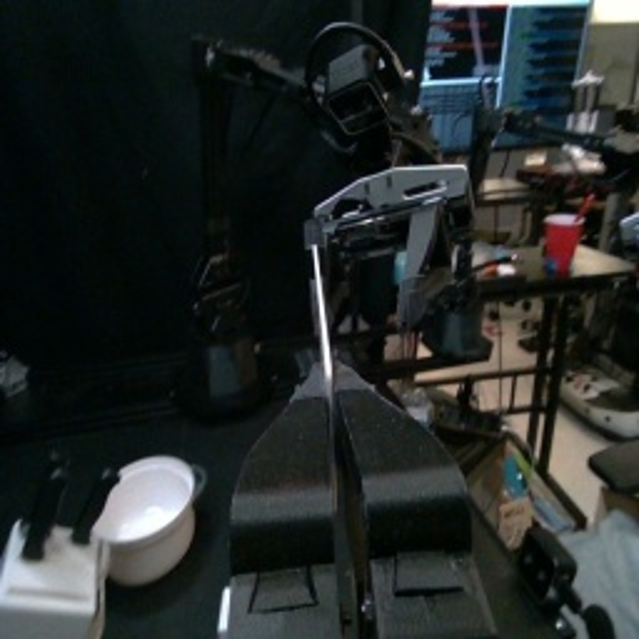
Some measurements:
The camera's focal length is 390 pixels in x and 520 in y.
Input: Can you tell if the point at (200, 368) is more than 67 inches away from the camera?
A) Yes
B) No
Output: B
Input: Depth reading at the point at (51, 123)?
A) 56.3 inches
B) 14.3 inches
C) 28.4 inches
Output: C
Input: distance from camera to the point at (220, 517)?
A) 27.8 inches
B) 40.2 inches
C) 19.2 inches
D) 13.3 inches
Output: C
Input: distance from camera to the point at (175, 185)?
A) 49.5 inches
B) 19.4 inches
C) 31.0 inches
Output: C
Input: Guess how far the point at (463, 68) is from the lens.
A) 30.9 inches
B) 61.8 inches
Output: A
